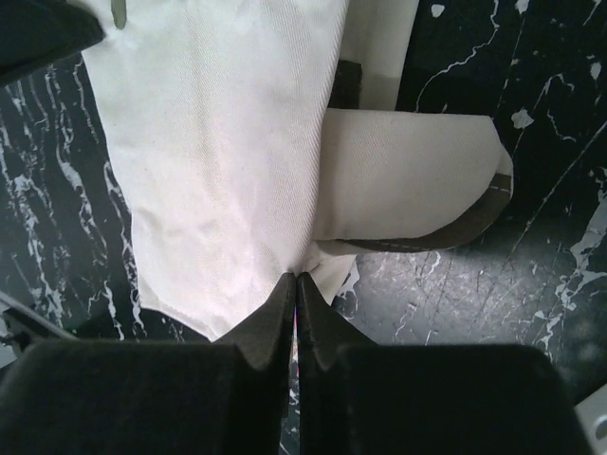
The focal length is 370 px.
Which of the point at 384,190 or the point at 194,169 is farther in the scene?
the point at 194,169

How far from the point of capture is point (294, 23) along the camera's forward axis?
0.399ft

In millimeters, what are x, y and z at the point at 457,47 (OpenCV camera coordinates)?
(55, -65, 131)

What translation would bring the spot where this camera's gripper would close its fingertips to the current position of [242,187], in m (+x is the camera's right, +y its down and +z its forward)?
(-0.023, -0.038, 0.005)

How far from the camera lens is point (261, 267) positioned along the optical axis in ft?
0.502

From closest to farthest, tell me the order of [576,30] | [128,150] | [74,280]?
[576,30], [128,150], [74,280]

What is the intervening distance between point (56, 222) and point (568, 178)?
352mm

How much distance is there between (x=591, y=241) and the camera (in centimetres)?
13.0

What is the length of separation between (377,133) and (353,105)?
0.028 meters

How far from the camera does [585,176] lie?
125 millimetres

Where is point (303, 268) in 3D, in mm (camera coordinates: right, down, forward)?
(0, 15, 147)

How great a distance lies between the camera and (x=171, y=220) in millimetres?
192

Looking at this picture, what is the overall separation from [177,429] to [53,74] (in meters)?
0.296

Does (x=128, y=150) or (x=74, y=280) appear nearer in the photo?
(x=128, y=150)

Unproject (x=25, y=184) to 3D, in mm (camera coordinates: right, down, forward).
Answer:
(-240, -41, 316)

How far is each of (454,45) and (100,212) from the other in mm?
255

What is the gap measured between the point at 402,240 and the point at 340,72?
6.7cm

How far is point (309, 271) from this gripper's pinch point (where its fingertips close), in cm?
1.2

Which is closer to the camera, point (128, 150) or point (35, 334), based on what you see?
point (128, 150)

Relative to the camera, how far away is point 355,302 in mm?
188

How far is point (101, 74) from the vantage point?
0.173 meters

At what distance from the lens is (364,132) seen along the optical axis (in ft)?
0.410

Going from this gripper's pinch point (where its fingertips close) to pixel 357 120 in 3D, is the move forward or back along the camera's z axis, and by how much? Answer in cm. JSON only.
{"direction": "back", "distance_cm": 2.5}

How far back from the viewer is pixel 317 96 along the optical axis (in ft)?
0.399

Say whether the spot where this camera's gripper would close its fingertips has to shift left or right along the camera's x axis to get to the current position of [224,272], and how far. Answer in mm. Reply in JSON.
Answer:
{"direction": "left", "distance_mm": 37}

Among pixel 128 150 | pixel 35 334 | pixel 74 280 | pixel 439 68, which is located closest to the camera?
pixel 439 68

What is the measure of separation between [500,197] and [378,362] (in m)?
0.121
